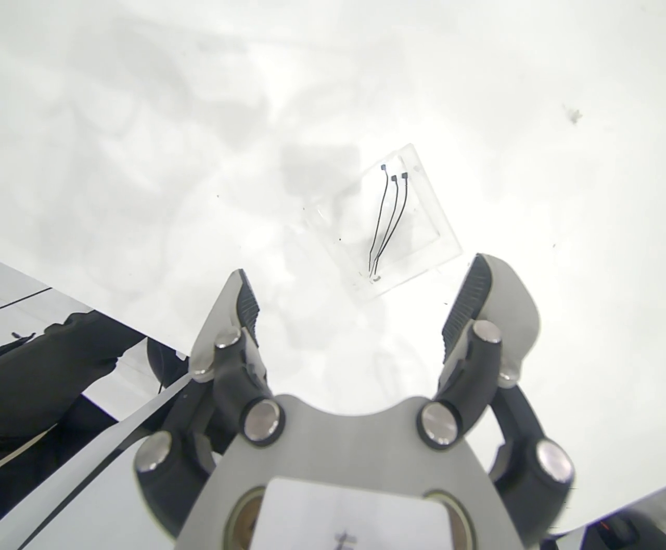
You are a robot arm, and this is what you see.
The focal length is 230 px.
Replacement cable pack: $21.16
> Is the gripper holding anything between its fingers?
No, it's empty.
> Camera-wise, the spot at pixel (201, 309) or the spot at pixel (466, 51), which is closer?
The spot at pixel (466, 51).
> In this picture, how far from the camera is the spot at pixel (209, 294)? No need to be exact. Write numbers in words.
Nine inches.
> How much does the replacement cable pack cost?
$21.16
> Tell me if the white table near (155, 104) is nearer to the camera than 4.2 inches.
No.
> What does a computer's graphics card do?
It processes and produces the images that are shown on the screen.
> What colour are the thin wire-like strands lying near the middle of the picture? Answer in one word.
Black
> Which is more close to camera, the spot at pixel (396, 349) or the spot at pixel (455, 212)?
The spot at pixel (455, 212).
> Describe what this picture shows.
An open two-fingered gripper is above a white surface where a clear, flat square item lies with three thin dark strands.
